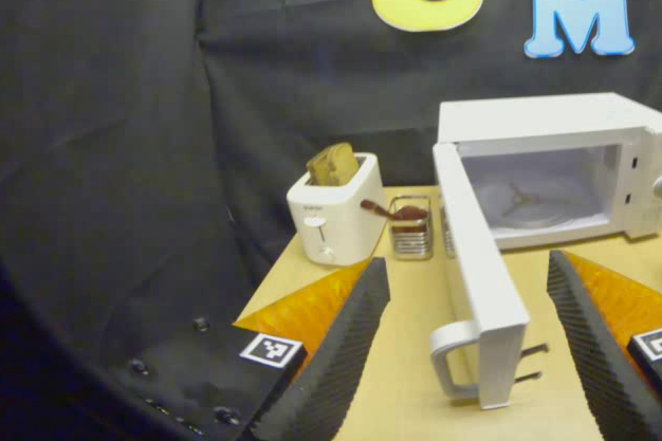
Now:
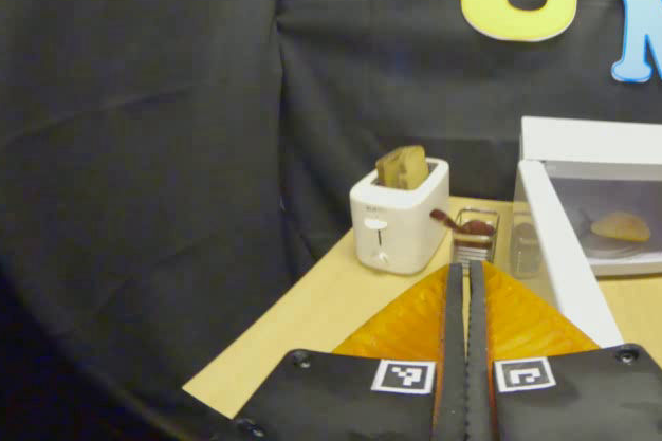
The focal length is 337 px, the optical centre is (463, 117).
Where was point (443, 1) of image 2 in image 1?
[355, 1]
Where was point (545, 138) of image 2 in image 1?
[460, 120]
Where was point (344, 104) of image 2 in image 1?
[272, 110]
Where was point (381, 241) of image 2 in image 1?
[324, 237]
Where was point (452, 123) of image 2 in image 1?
[377, 116]
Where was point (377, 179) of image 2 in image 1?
[310, 179]
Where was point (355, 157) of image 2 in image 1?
[290, 161]
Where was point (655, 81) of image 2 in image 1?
[568, 55]
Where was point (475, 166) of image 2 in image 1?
[404, 155]
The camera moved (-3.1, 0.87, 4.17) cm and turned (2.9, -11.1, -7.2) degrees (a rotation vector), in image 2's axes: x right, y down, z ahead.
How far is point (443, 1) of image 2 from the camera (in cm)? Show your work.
Same point in image 1: (355, 1)
Lens distortion: too large to triangulate
Estimated depth ≈ 79.3 cm
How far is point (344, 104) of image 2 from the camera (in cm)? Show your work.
Same point in image 1: (272, 110)
Lens distortion: too large to triangulate
Estimated depth ≈ 83.2 cm
